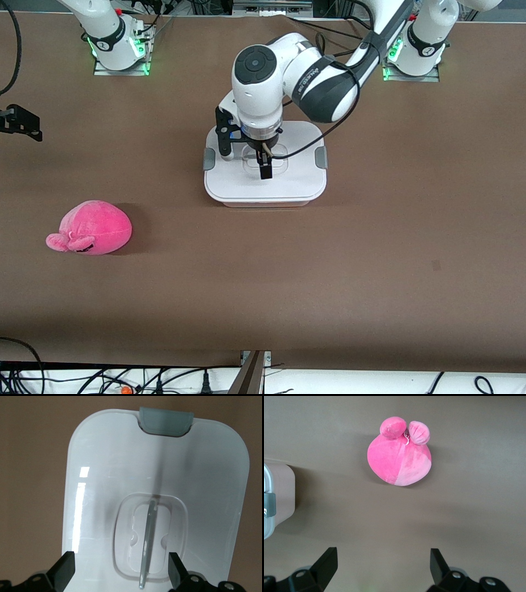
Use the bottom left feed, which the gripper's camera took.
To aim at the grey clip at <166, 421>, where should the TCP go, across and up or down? 5.4 cm to the right, 15.4 cm up
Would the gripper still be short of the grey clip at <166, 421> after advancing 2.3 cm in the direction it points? yep
